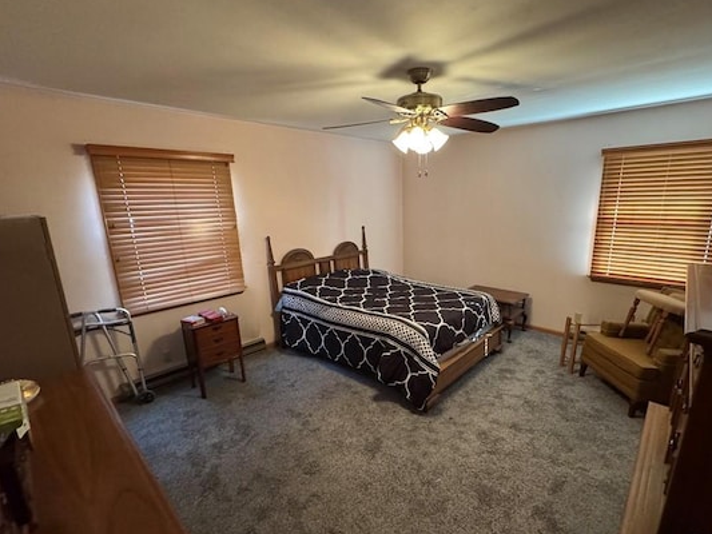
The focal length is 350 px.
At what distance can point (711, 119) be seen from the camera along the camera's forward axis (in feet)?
8.92

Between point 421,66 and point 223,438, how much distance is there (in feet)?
8.90

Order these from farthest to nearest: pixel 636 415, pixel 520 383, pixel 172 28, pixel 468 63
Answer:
pixel 520 383 > pixel 636 415 > pixel 468 63 > pixel 172 28

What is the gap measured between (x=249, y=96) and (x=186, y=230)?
1.31m

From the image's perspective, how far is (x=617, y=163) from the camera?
3.23 meters

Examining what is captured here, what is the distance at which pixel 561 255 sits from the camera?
3.72m

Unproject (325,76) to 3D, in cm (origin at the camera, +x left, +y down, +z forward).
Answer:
(18, -117, 222)

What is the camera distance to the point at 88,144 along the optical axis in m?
2.70

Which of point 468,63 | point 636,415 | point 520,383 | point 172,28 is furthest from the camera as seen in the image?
point 520,383

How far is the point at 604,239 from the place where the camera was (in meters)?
3.40

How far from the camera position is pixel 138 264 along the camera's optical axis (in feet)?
10.00

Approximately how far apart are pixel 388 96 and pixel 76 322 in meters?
2.88

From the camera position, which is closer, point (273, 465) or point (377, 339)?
point (273, 465)

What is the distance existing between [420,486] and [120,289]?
2.71 metres

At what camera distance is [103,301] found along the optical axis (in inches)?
115

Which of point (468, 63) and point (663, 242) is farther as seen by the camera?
point (663, 242)

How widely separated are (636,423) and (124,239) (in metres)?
4.11

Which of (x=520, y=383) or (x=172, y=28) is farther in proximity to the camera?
(x=520, y=383)

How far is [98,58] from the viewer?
1.98 m

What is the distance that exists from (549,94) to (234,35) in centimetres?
225

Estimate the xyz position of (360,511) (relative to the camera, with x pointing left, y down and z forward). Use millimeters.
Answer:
(-28, 1303, 1800)

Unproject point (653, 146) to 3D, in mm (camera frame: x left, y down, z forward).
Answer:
(-2706, -1090, 2986)

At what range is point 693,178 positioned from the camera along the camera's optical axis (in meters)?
2.84
